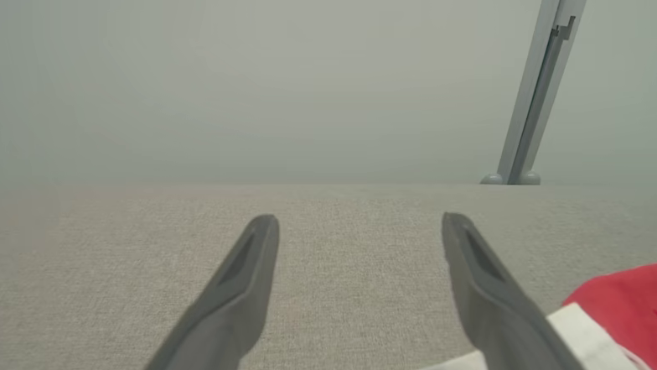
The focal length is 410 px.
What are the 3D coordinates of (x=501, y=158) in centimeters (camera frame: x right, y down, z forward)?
(30.3, -4.5, 69.4)

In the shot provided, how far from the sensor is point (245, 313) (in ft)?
0.259

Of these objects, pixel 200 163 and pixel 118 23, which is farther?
pixel 200 163

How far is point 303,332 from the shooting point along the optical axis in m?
0.221

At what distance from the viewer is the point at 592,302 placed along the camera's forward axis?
7.10 inches

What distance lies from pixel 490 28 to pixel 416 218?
0.398 meters

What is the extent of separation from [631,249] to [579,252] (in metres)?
0.047

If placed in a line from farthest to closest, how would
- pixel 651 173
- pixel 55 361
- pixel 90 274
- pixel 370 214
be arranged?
pixel 651 173
pixel 370 214
pixel 90 274
pixel 55 361

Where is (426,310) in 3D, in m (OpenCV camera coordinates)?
(0.058, 0.073, 0.234)

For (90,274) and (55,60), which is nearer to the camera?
(90,274)

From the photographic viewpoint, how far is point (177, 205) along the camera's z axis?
13.96 inches

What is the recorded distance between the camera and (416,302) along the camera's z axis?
24.1 cm

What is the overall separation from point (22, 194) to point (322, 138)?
388 millimetres

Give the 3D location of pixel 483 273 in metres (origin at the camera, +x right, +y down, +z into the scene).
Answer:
(0.031, 0.018, 0.080)

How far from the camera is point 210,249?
0.293 meters

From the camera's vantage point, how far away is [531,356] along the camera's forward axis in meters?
0.063

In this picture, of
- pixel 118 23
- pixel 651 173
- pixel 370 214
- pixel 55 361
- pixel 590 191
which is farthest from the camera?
pixel 651 173

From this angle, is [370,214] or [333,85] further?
[333,85]

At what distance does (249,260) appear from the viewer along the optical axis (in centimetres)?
8.8

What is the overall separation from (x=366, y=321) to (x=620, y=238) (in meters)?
0.229

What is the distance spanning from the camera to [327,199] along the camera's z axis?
14.51 inches

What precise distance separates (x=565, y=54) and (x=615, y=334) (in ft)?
1.916

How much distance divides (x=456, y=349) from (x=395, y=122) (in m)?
0.481
